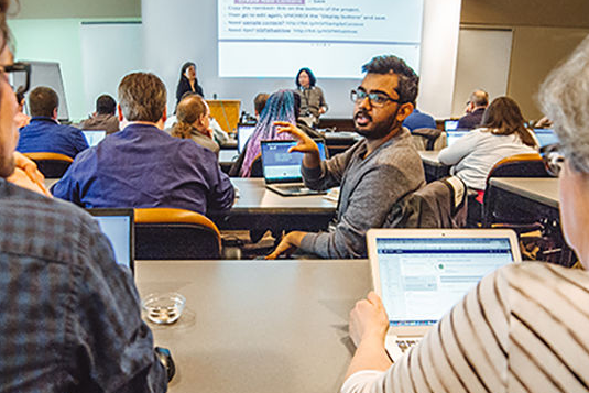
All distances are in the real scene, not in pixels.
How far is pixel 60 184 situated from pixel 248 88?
18.7 ft

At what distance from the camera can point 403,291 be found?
1.11 metres

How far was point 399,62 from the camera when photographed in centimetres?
205

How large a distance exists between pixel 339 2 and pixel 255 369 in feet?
22.9

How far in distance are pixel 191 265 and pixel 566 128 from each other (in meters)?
1.09

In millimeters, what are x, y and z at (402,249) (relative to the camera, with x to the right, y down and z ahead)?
(234, 117, 1133)

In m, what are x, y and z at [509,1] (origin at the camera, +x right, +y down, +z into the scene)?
(3.45, -3.14, 8.65)

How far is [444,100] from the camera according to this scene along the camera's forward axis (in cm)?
785

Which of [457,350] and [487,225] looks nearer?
[457,350]

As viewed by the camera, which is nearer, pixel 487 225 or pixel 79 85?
pixel 487 225

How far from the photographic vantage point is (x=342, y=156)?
2.62 metres

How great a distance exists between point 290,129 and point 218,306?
129 cm

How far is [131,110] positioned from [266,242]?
1.76 metres

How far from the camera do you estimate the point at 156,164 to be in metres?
1.91

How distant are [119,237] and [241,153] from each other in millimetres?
2558

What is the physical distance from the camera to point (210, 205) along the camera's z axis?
2.17 metres

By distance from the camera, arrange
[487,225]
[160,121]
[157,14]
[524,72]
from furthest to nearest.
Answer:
[524,72], [157,14], [487,225], [160,121]

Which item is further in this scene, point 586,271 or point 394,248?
point 394,248

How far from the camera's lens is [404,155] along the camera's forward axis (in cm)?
182

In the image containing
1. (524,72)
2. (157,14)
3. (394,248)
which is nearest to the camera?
(394,248)

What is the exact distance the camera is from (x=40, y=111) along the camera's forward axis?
10.9 ft

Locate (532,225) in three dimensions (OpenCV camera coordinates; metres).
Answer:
(1.58, 0.20, 3.53)

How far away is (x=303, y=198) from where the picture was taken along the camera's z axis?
8.40 feet
